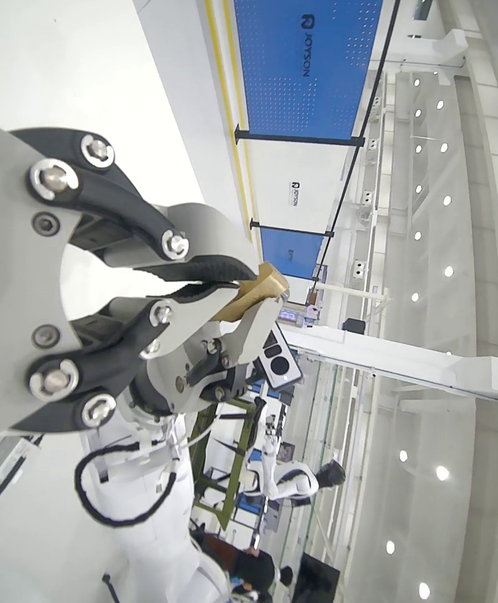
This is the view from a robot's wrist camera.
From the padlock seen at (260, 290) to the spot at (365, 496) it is 6.36 m.
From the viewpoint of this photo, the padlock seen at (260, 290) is 0.14 m away.
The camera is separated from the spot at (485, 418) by 3.47 m.
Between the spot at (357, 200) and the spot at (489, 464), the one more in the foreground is the spot at (489, 464).
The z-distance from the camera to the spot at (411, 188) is 6.08 m.
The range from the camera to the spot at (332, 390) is 5.89 m.
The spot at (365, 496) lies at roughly 4.94 m from the camera.
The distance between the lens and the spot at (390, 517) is 4.70 m.
